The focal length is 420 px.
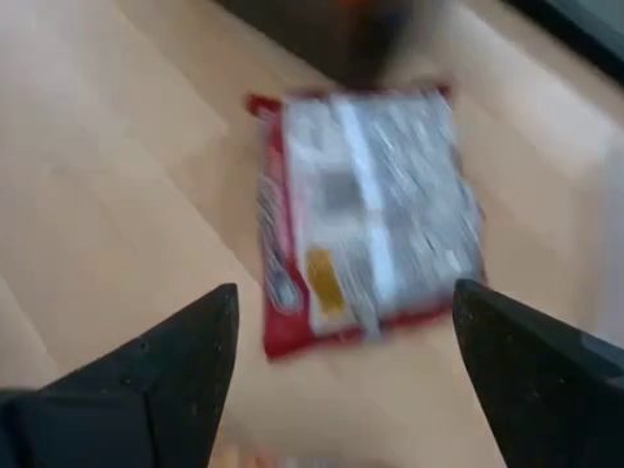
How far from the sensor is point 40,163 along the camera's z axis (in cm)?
23.1

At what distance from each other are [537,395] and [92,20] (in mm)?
328

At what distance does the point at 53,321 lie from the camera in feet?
0.645

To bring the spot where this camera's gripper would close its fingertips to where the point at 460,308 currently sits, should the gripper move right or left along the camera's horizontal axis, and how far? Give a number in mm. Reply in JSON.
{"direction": "right", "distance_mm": 27}

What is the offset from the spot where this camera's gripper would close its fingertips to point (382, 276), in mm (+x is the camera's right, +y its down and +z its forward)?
(23, 1, 83)

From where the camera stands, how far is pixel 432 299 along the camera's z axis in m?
0.203

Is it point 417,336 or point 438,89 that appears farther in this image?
point 438,89

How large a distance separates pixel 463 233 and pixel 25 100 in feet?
0.859

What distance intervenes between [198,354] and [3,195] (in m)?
0.209

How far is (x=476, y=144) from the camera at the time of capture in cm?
27.0

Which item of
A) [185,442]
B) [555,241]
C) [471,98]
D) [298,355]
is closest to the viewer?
[185,442]

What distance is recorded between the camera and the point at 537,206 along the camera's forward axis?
0.254 metres

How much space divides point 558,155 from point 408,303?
6.34 inches

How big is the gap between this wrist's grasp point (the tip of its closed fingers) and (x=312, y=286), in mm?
88

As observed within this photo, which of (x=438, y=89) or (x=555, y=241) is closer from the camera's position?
(x=555, y=241)

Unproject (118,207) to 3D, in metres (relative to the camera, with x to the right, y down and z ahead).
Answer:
(-0.104, -0.014, 0.225)

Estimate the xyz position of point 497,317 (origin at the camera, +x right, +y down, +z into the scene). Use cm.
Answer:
(3.8, 1.7, 8.6)

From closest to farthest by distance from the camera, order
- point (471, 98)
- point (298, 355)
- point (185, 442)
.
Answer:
point (185, 442)
point (298, 355)
point (471, 98)

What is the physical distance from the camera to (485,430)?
0.647 feet

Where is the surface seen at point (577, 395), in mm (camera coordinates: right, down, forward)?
(41, 25, 65)

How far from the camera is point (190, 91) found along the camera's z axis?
264 millimetres

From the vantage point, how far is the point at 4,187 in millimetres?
223

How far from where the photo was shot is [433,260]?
0.200 meters

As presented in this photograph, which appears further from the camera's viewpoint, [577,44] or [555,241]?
[577,44]

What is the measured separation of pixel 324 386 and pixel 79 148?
0.616 feet

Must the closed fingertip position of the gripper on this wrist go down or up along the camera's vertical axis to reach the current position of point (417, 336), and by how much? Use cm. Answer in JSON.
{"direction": "down", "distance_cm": 3.3}

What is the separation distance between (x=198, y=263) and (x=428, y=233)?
0.117m
